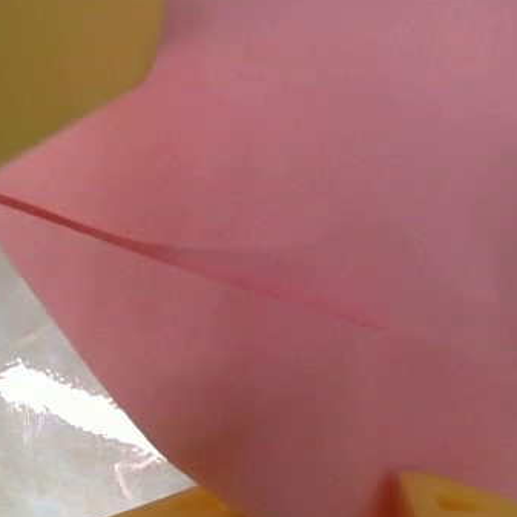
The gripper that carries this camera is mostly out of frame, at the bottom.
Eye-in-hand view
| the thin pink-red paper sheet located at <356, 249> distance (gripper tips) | 39mm |
